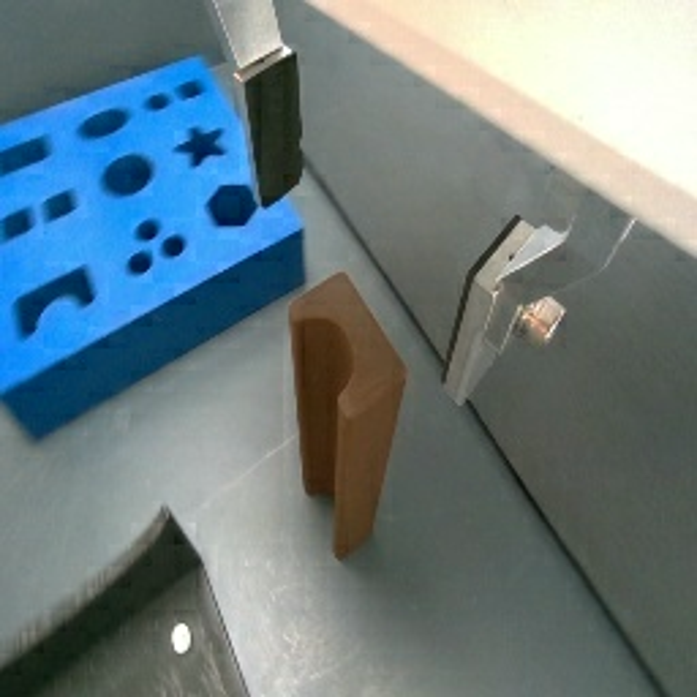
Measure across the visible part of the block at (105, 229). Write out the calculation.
Real size ≈ 23.2 cm
Edges: (39, 115), (178, 355)
Size in the image = √((178 - 39)² + (355 - 115)²) = 277 px
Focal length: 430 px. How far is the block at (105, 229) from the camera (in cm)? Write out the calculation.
Distance = focal length · real size / size in the image = 430 · 23.2 / 277 = 36.0 cm
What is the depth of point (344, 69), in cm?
41.8
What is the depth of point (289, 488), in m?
0.298
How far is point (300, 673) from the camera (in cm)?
25.0
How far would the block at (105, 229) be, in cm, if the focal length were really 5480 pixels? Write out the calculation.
Distance = focal length · real size / size in the image = 5480 · 23.2 / 277 = 459.0 cm
